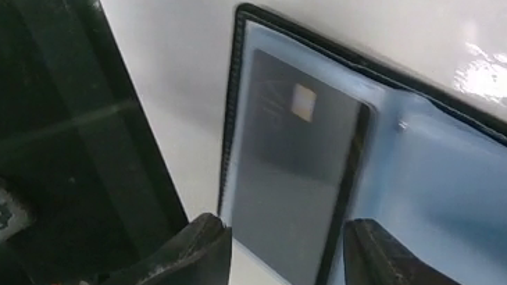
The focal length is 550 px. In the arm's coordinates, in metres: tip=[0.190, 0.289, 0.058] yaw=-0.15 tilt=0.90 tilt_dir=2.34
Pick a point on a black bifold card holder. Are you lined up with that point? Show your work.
Black bifold card holder: pixel (336, 136)
Spot straight below the gripper: (376, 182)
Error right in the picture ~ -0.016 m
Error up in the picture ~ 0.012 m
Picture right, in the arm's axes = (cos(yaw), sin(yaw)) = (cos(-0.15), sin(-0.15)) = (0.989, -0.149)
Picture up, in the arm's axes = (-sin(yaw), cos(yaw)) = (0.149, 0.989)
Move = error right * picture right + error up * picture up = -0.016 * (0.989, -0.149) + 0.012 * (0.149, 0.989) = (-0.014, 0.014) m
Target = tip + move = (0.190, 0.289) + (-0.014, 0.014) = (0.176, 0.303) m
Length of the move = sqrt((-0.014)**2 + 0.014**2) = 0.01980 m
Lined up (within 0.02 m)? 0.01980 < 0.02, so yes
